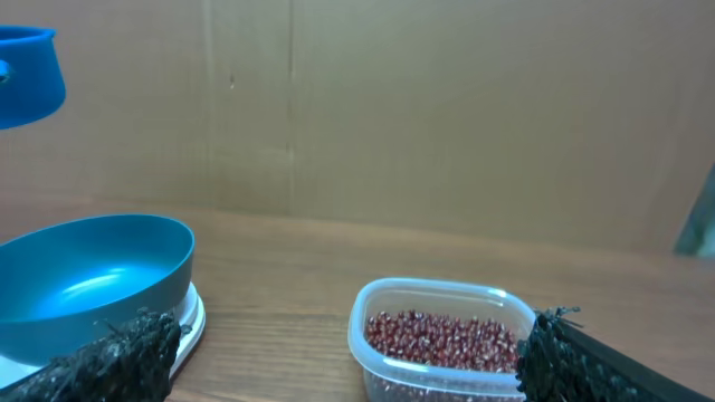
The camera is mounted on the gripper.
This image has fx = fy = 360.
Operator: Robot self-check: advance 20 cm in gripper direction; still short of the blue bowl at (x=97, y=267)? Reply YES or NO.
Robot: YES
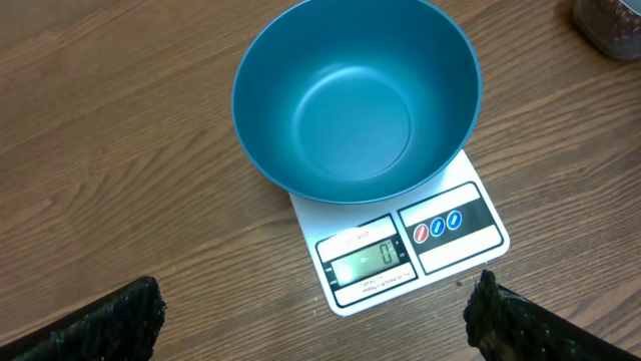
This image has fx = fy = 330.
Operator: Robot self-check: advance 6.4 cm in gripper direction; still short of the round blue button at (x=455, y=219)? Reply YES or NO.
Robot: YES
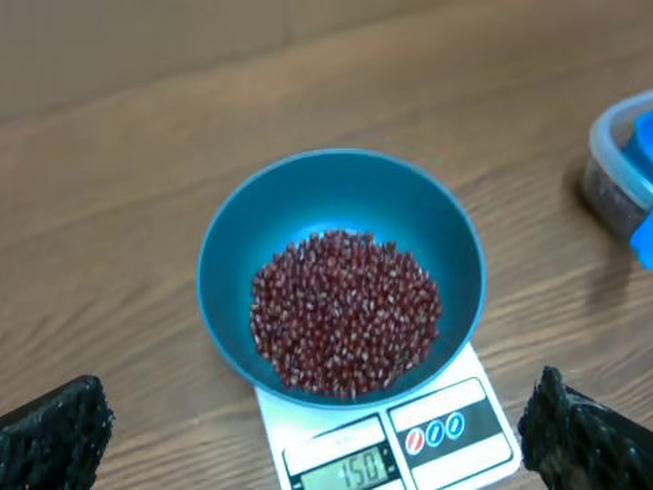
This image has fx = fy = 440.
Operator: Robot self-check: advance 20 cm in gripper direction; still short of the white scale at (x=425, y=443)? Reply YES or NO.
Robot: NO
